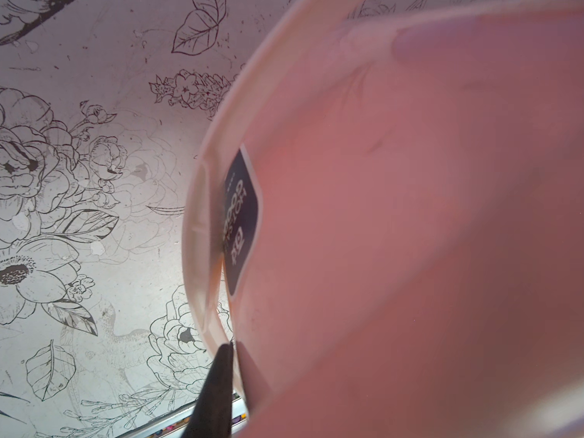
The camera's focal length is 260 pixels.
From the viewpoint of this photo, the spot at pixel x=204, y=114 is 204 millimetres away.
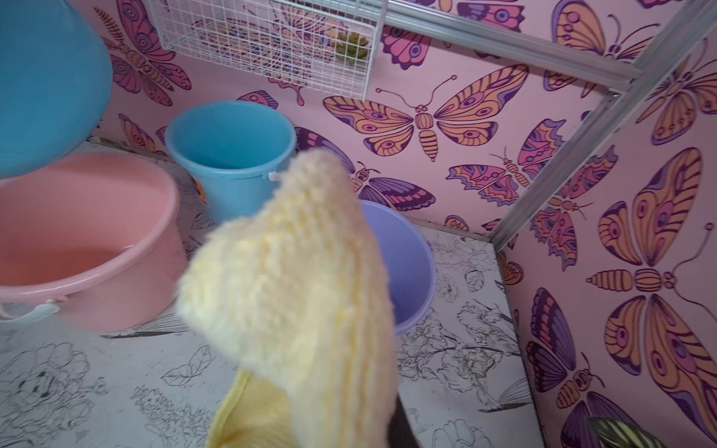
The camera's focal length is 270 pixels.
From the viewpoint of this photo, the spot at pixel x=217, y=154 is 555 millimetres away.
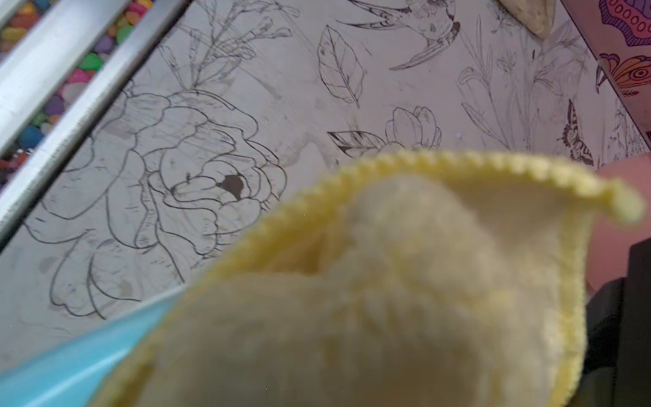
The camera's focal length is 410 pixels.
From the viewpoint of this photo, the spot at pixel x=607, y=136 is 533 millimetres away.
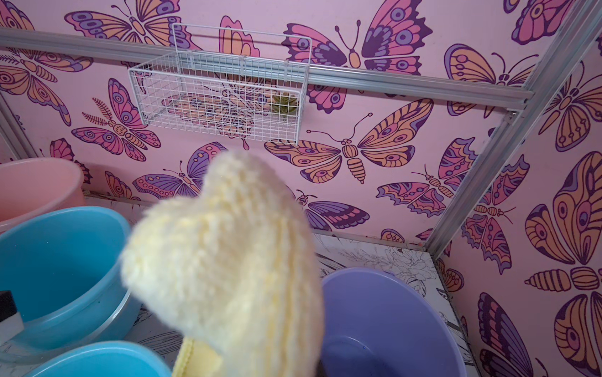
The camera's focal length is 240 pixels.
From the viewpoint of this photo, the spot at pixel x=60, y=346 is 310 millimetres away.
